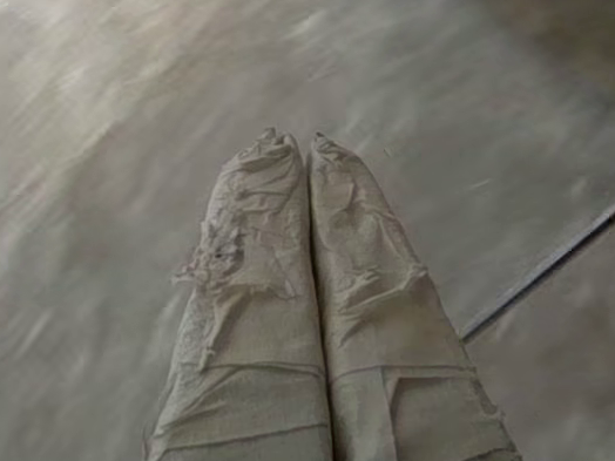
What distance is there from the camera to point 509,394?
0.255 metres

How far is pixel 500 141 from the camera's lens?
0.915 feet

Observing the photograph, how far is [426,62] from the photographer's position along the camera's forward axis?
0.991 ft

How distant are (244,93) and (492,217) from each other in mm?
134

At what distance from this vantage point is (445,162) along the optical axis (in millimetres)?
287

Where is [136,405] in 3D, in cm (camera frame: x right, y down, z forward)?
(-7.7, 7.8, 33.1)

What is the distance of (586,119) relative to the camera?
0.267 meters

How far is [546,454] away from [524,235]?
0.235 ft

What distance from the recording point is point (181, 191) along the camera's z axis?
35.1cm

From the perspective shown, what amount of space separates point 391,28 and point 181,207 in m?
0.124

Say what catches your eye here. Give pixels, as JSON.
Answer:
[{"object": "grey marble floor", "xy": [47, 170]}]

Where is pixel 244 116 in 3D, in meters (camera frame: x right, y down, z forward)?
(-0.030, -0.052, 0.344)

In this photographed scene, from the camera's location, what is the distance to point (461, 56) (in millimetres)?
295

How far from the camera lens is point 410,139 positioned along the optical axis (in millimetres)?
296
